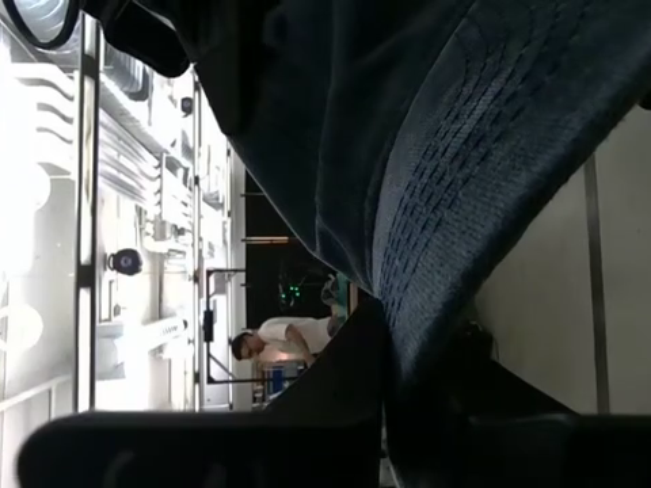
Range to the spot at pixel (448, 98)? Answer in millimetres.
91 millimetres

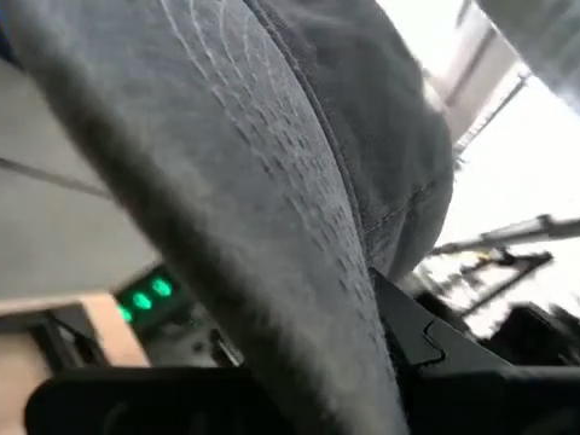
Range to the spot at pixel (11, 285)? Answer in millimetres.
1713 millimetres

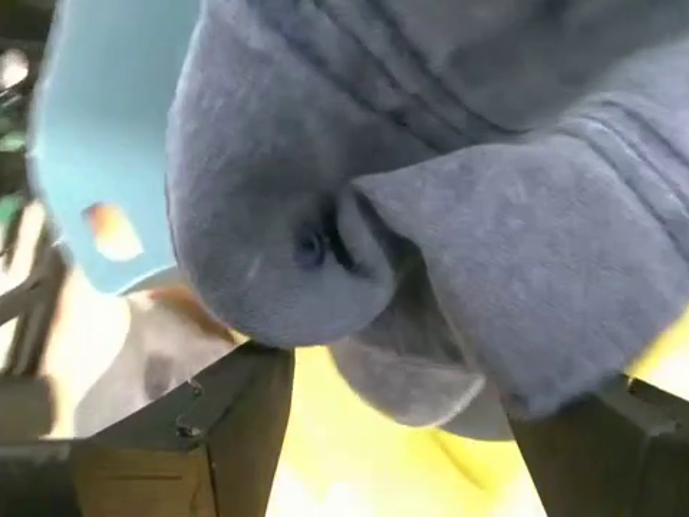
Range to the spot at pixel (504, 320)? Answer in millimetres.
81 millimetres

